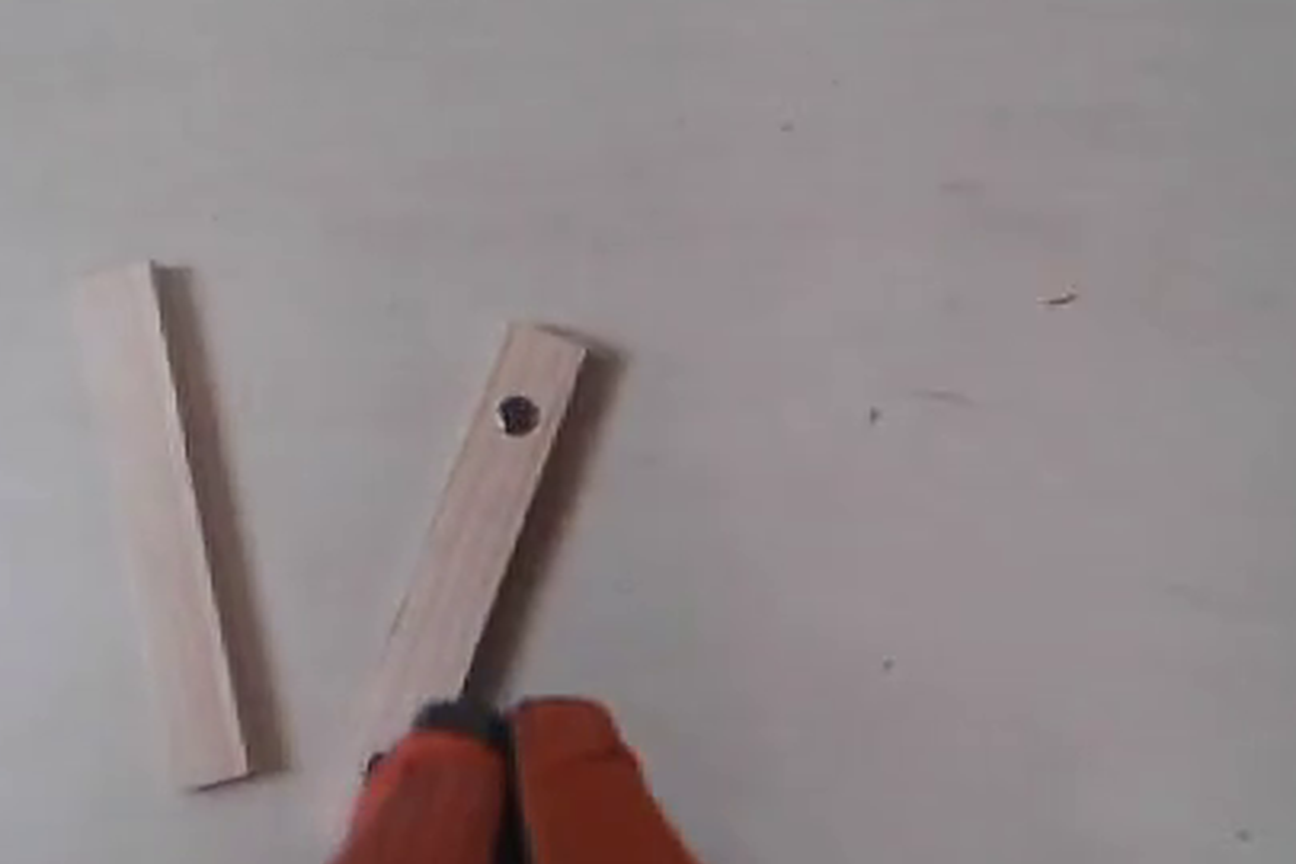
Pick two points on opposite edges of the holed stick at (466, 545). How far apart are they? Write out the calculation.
True size ≈ 1.8 cm
Endpoints: (429, 530), (509, 562)
Size in pixels = sqrt((509 - 429)^2 + (562 - 530)^2) = 86 px
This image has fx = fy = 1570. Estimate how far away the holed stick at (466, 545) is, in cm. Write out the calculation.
Distance = focal length * true size / size in pixels = 1570 * 1.8 / 86 = 32.9 cm
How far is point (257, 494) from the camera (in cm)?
32.7
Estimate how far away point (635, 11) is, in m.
0.330
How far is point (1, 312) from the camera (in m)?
0.348
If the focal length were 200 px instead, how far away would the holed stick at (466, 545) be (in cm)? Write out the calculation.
Distance = focal length * true size / size in pixels = 200 * 1.8 / 86 = 4.2 cm
